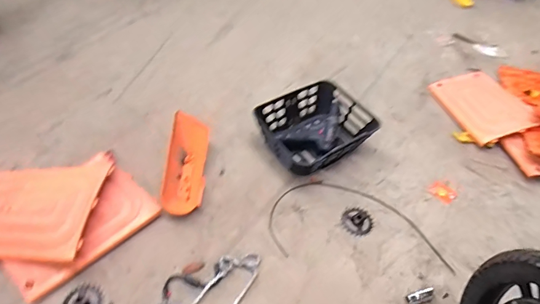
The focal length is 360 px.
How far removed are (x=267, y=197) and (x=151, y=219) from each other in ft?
1.02

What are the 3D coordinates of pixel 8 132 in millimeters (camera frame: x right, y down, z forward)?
(-821, -61, 1130)

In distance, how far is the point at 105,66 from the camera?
1.35 m

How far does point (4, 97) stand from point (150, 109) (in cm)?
47.0

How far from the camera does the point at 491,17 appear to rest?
70.72 inches

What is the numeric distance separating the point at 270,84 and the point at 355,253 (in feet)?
2.25

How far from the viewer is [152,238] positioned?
89.5cm

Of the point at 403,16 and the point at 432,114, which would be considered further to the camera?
the point at 403,16

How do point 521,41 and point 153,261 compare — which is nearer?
point 153,261

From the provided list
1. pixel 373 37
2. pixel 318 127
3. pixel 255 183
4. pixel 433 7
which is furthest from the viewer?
pixel 433 7

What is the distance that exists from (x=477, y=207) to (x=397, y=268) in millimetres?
347

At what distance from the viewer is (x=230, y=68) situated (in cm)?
134.4

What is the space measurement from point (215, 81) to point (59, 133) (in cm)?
52.9

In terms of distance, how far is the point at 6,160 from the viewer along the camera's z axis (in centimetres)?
108.7

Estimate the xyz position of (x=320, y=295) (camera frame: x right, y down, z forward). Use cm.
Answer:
(11.7, 33.6, 84.3)

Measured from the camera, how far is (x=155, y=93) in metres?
1.26

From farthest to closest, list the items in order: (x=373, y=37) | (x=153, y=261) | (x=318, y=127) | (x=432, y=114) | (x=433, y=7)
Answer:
(x=433, y=7) → (x=373, y=37) → (x=432, y=114) → (x=318, y=127) → (x=153, y=261)

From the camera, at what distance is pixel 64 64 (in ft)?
4.38

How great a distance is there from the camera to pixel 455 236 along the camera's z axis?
0.98 meters

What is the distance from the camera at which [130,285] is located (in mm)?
822

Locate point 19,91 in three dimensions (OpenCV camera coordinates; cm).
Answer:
(-82.3, -19.9, 118.5)

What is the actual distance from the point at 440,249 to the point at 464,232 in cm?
10.1
